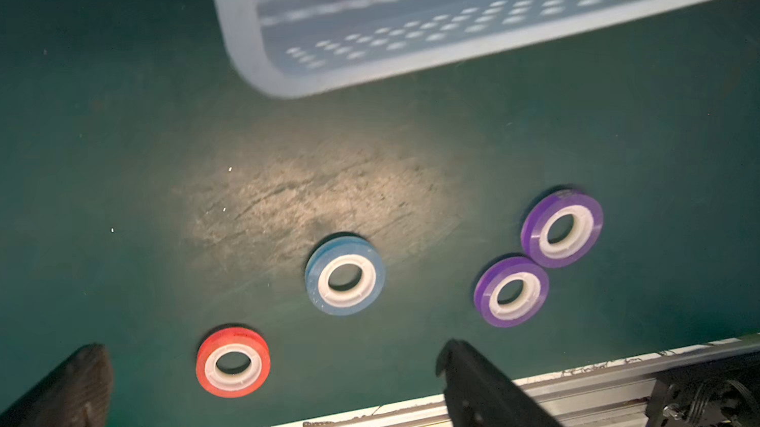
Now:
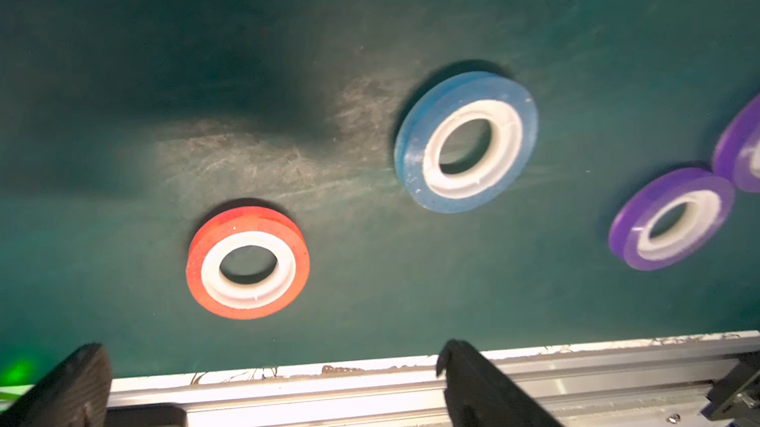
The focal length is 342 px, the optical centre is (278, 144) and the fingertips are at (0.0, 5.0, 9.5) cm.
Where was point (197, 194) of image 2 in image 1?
[196, 325]
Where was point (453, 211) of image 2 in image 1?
[350, 313]
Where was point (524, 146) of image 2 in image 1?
[378, 272]
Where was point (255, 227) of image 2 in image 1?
[232, 341]
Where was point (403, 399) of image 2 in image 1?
out of view
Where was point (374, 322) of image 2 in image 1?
[327, 388]
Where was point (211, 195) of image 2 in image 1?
[204, 325]
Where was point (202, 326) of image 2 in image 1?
[213, 405]
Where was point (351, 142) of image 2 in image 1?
[278, 284]
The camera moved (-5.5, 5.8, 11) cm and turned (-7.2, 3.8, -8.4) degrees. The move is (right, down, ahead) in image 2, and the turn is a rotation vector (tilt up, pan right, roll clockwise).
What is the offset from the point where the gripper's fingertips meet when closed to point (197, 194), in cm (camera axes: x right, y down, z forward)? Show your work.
Same point in image 1: (196, 325)
Lens distortion: small, but non-square pixels can throw off triangulation
Estimated depth ~ 13.4 cm
Right of the camera ~ -3.2 cm
Down from the camera ~ 1.8 cm
From the fingertips = (right, down, depth) - fingertips = (-3.2, 1.8, 13.4) - (0.0, 5.0, 9.5) = (-3.2, -3.2, 3.9) cm
If I closed now, would that point be between the fingertips? no
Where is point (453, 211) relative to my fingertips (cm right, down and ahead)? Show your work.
Same point in image 1: (350, 313)
Lens distortion: small
With the camera's turn undone = (350, 313) rotated by (7.2, -3.8, 8.4) degrees = (303, 268)
Parallax in x = 303 - 453 = -150 px
Pixels from centre = 303 - 278 = 25 px
Depth = (focal length * move right - pixels from centre * move ahead) / parallax = (342 * (-5.5) - 25 * 11) / (-150) = (-1881 - 275) / (-150) = -2156 / (-150) = 14.4 cm
Right of the camera ~ 7.4 cm
Down from the camera ~ 2.6 cm
From the fingertips = (right, down, depth) - fingertips = (7.4, 2.6, 14.4) - (0.0, 5.0, 9.5) = (7.4, -2.4, 4.9) cm
If I closed now, would that point be between the fingertips? no
